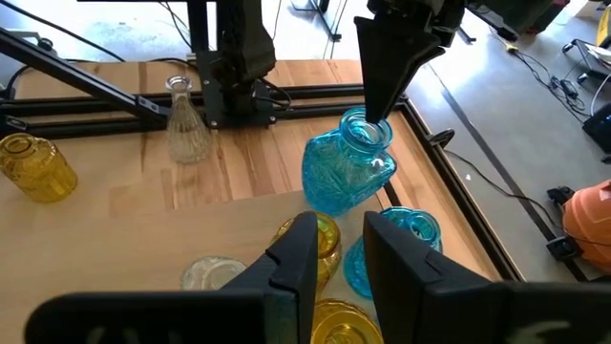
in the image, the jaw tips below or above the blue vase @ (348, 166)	below
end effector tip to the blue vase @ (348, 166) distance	165 millimeters
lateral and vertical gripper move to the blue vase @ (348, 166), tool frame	22 millimeters right; 35 millimeters down
